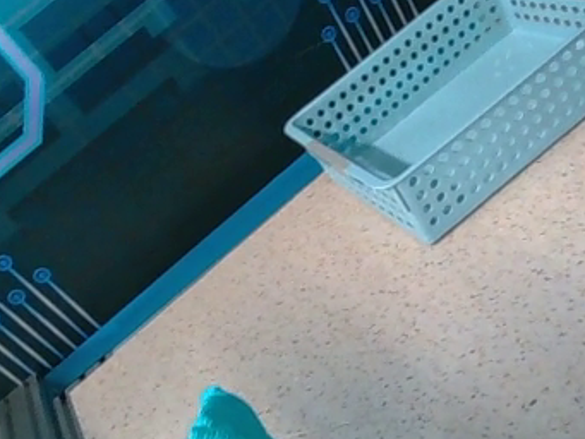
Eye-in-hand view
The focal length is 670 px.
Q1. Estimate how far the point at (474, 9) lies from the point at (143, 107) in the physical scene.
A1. 37.2 cm

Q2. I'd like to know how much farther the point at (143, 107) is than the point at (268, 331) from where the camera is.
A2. 12.5 cm

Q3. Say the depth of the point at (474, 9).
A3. 74.2 cm

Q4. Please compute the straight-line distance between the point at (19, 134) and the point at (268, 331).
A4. 32.6 cm

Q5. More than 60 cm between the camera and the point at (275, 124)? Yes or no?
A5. Yes

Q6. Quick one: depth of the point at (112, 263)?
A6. 77.3 cm

